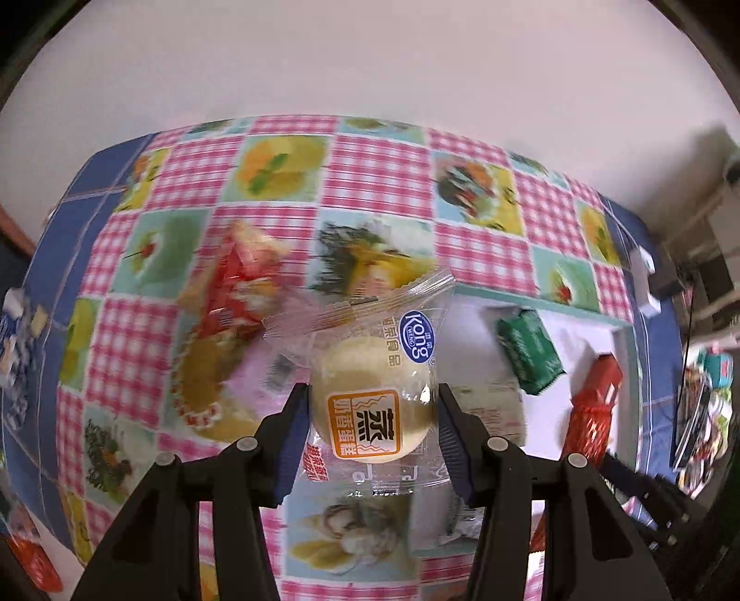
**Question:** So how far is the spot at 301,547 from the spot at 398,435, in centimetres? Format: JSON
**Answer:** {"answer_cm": 18.6}

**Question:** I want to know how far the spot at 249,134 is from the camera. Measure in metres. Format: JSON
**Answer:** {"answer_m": 0.307}

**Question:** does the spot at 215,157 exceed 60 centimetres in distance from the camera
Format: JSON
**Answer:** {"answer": false}

